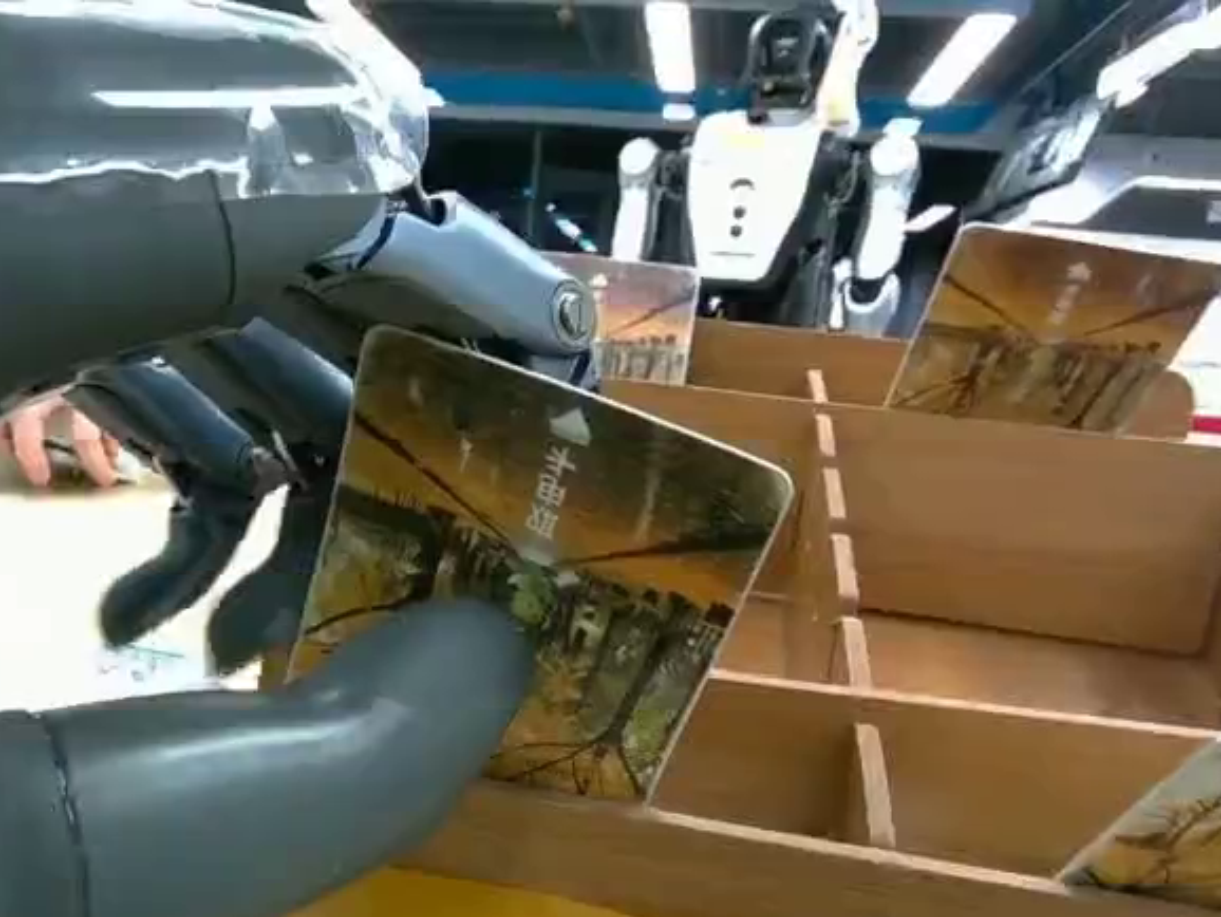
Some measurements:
Could you tell me whether the card at [1063, 315] would fit into a gap 90 mm wide?
Options: Yes | No
=> Yes
